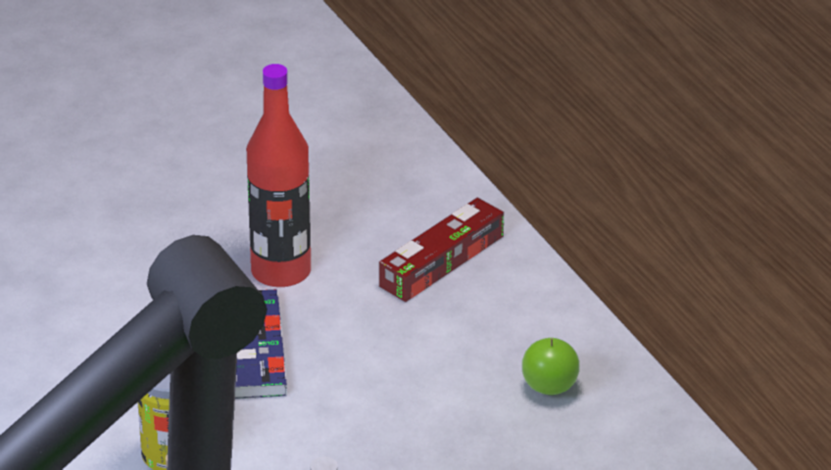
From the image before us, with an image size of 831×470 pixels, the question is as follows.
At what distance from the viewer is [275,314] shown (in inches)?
139.68

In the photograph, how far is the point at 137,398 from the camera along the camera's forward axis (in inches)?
113.38

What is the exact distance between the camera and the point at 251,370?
3.465 meters

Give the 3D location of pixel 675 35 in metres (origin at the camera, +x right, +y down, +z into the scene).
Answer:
(0.496, -0.380, 5.548)

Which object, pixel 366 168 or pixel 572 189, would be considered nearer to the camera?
pixel 366 168

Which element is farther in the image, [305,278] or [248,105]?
[248,105]

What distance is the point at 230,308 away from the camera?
113.76 inches

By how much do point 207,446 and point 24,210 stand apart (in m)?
0.833

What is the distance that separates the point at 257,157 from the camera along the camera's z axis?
3.510 meters

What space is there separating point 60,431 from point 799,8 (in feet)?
10.032

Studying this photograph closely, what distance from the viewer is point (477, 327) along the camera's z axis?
11.677 feet

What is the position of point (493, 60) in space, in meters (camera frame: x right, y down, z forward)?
(0.147, -0.329, 5.480)

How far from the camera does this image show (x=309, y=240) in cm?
360.9

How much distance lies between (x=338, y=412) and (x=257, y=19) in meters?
0.847

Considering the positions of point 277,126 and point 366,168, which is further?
point 366,168

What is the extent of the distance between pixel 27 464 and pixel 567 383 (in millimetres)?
825

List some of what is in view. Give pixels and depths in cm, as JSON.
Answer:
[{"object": "bottle", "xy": [278, 189], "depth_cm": 352.6}]

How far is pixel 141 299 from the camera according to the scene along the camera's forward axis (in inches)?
141.73
